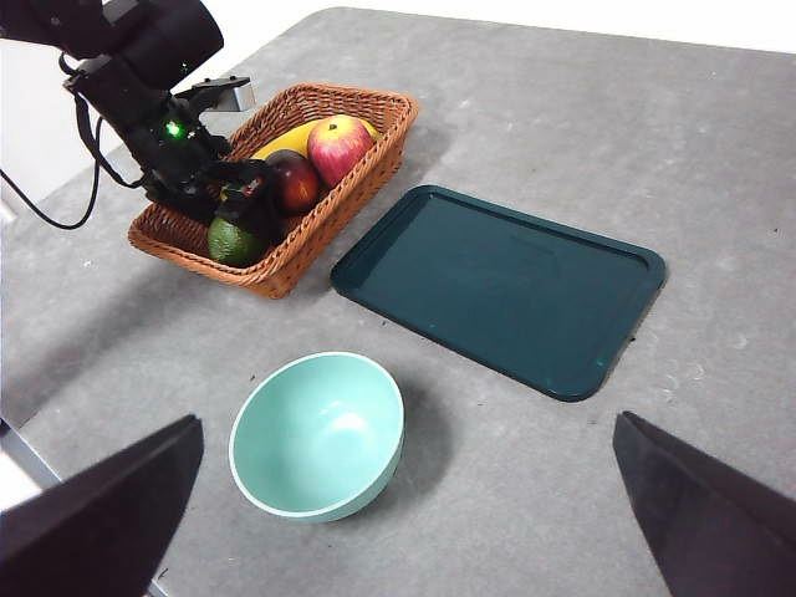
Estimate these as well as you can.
Q1. How far apart are the fingertips and the dark tray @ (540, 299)? Tell me briefly.
A1. Estimated at 14.5 in.

Q2. In this wrist-cam shot, is the teal bowl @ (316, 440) on the left or the right side of the fingers? Tell me briefly.
A2. Going by the photo, left.

Q3. Tell me whether the jaws would still fall short of the teal bowl once pushed 4.3 in along their axis. Return a boolean.
A3. true

Q4. What's the vertical misalignment between the gripper heading and the teal bowl, seen in the wrist cam? Tell me briefly.
A4. Approximately 7.1 in down.

